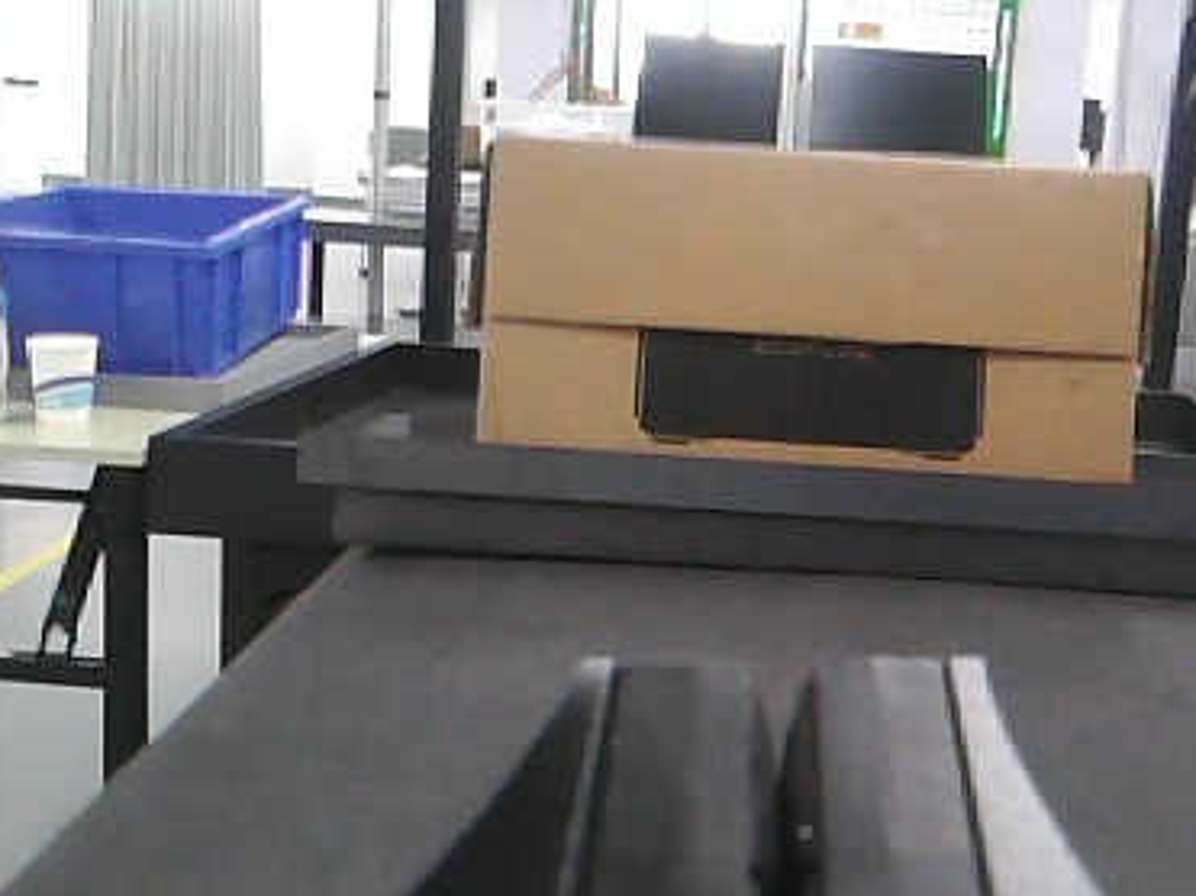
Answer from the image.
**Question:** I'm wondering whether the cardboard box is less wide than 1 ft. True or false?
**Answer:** True

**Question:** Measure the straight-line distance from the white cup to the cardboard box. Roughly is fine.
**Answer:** Approximately 3 ft

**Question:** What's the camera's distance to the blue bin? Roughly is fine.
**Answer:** Approximately 6 ft

